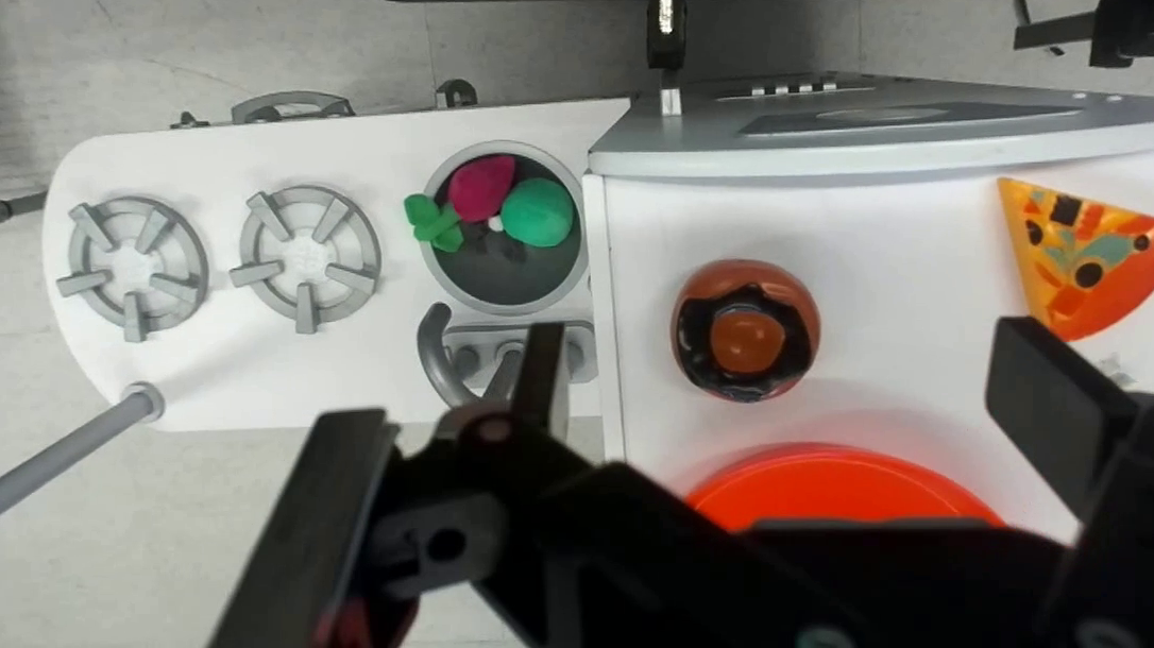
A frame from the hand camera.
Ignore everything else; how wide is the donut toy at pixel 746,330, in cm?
5.8 centimeters.

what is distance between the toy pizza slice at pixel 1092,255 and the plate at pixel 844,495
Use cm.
14.0 centimeters.

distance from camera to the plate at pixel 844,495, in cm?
34.0 centimeters.

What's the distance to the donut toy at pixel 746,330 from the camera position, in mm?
308 millimeters.

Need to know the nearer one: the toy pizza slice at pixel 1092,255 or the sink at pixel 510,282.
The toy pizza slice.

